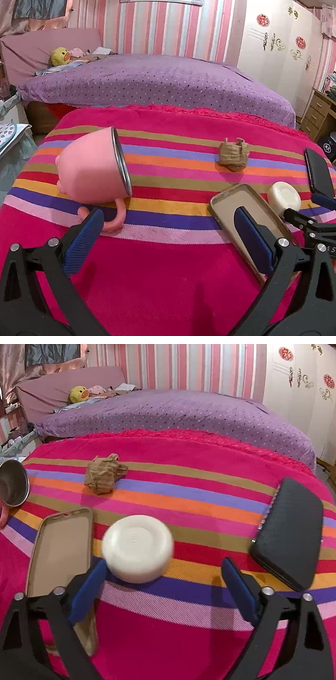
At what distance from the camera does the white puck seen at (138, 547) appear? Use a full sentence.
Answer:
The distance between the lens and the white puck seen at (138, 547) is 10.9 cm.
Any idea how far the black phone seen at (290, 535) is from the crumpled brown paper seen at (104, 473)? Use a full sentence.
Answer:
As the crow flies, the black phone seen at (290, 535) to the crumpled brown paper seen at (104, 473) is 20.5 cm.
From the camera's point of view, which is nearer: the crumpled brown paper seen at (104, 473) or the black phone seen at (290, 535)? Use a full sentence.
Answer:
Between the crumpled brown paper seen at (104, 473) and the black phone seen at (290, 535), the lens is nearest to the black phone.
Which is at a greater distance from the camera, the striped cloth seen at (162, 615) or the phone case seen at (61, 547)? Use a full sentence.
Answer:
Of the striped cloth seen at (162, 615) and the phone case seen at (61, 547), the one sitting further away is the phone case.
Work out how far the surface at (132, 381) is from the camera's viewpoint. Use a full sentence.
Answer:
In camera coordinates, the surface at (132, 381) has a depth of 201.8 cm.
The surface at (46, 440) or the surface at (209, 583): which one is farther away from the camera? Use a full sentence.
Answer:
Between the surface at (46, 440) and the surface at (209, 583), the more distant from the lens is the surface at (46, 440).
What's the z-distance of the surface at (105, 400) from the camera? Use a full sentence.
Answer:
The depth of the surface at (105, 400) is 107.0 cm.
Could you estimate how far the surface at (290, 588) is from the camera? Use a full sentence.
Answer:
The photo places the surface at (290, 588) at a depth of 10.0 cm.
